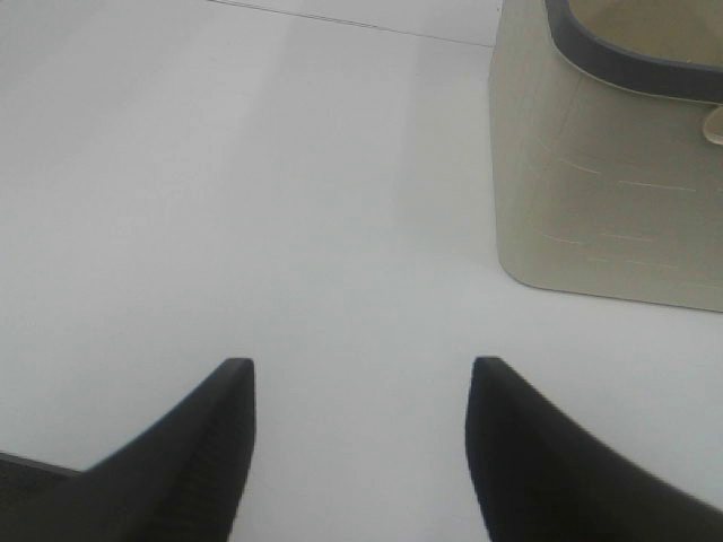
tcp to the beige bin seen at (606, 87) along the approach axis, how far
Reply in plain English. Depth-wise, along the approach, the beige bin lies in front of the fingers by 20.6cm.
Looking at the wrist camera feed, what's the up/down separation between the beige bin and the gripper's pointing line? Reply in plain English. The TCP, moving up or down in the tool frame to center on the beige bin, needs to go 4.6cm up.
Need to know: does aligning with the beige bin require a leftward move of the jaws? no
